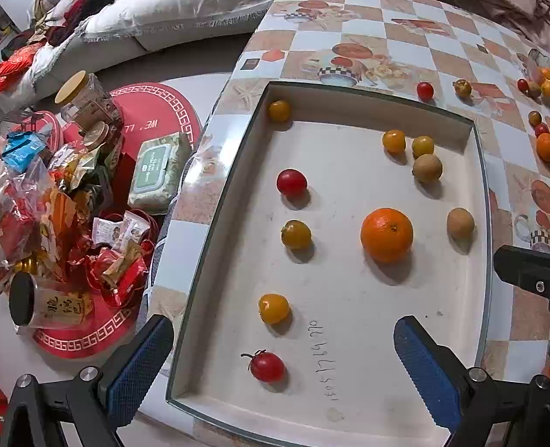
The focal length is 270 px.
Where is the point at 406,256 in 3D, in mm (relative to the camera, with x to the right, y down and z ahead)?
(103, 25, 191)

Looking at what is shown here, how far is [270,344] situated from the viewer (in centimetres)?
18.2

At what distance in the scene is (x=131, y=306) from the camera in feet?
1.253

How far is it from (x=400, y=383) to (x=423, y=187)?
16.4cm

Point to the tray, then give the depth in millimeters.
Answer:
(480,187), 178 millimeters

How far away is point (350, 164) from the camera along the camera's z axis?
228 mm

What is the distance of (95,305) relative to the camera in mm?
437

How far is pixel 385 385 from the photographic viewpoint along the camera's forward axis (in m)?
0.158

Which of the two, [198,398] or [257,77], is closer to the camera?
[198,398]

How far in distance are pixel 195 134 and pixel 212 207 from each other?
358 mm

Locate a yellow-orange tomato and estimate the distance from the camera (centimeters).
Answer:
[273, 309], 17.6 centimeters

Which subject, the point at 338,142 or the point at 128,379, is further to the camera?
the point at 338,142

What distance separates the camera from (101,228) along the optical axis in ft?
1.369

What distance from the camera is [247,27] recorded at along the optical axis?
2.993 ft

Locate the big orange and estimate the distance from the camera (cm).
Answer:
(386, 235), 16.7 cm

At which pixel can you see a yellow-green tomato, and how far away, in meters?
[296,234], 0.191 meters

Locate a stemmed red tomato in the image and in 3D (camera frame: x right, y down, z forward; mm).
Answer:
(266,366), at (-6, 95, 160)

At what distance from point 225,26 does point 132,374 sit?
49.11 inches

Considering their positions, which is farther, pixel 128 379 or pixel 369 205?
pixel 369 205

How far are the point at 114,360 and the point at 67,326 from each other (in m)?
0.475

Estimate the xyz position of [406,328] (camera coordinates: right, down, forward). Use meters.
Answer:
(0.053, 0.042, 0.093)

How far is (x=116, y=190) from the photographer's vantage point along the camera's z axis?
451 mm
